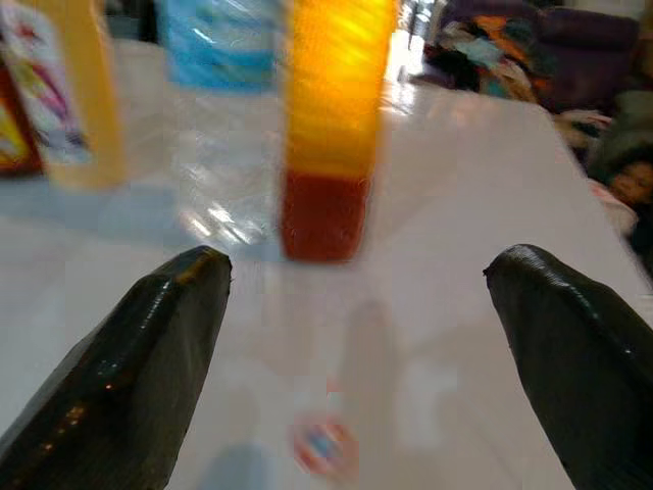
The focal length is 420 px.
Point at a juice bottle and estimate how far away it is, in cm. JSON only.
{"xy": [341, 36], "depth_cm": 18.5}
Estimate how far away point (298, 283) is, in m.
0.243
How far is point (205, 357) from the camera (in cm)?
8.8
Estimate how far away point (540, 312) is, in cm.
8.1
